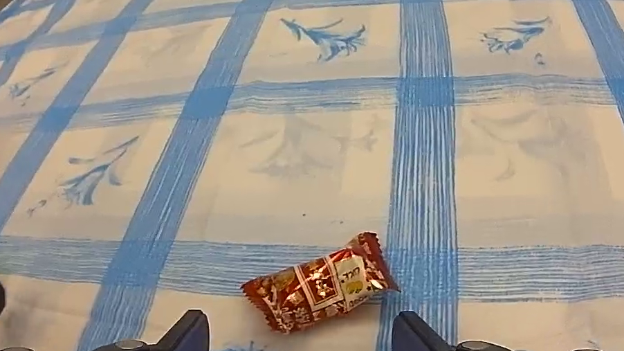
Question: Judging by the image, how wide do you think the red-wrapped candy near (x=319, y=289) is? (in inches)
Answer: about 0.8 in

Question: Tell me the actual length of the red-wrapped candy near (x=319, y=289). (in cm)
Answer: about 4.7 cm

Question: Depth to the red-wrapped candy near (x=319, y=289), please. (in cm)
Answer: about 17.8 cm

